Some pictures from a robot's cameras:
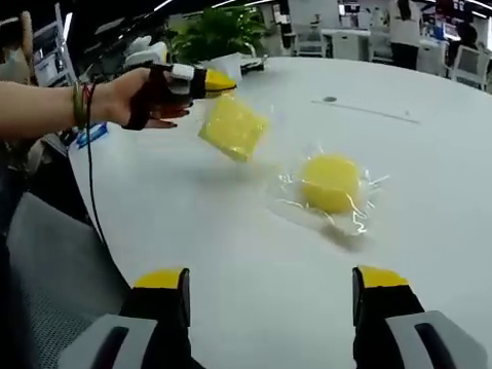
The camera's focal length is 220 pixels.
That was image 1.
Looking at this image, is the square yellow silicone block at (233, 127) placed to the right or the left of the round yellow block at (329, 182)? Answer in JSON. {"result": "left"}
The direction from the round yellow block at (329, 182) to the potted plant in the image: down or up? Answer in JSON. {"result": "up"}
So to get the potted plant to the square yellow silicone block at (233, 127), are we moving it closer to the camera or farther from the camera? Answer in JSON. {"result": "closer"}
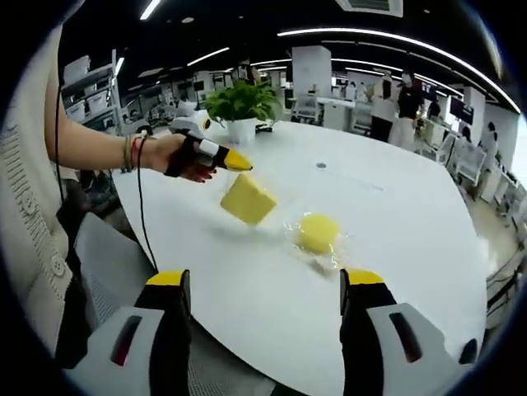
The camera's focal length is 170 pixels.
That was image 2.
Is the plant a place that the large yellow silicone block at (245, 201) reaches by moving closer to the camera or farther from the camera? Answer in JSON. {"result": "farther"}
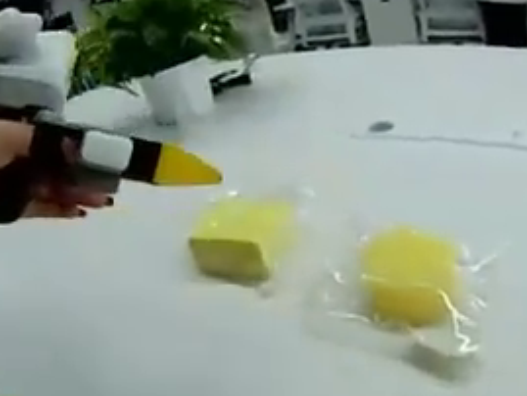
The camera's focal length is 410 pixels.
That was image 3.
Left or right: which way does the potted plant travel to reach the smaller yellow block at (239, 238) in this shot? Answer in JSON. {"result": "right"}
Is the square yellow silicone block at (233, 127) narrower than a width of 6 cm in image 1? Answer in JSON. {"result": false}
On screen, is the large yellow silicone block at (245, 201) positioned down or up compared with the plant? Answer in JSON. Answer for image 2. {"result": "down"}
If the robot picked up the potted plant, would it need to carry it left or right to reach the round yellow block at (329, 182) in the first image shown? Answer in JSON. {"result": "right"}
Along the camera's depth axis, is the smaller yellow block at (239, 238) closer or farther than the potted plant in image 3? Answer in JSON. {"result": "closer"}
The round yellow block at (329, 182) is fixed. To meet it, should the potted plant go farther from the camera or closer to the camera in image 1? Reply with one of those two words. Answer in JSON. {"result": "closer"}
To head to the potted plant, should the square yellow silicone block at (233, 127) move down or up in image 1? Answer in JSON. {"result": "up"}
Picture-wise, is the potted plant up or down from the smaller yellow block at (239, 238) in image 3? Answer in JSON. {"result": "up"}
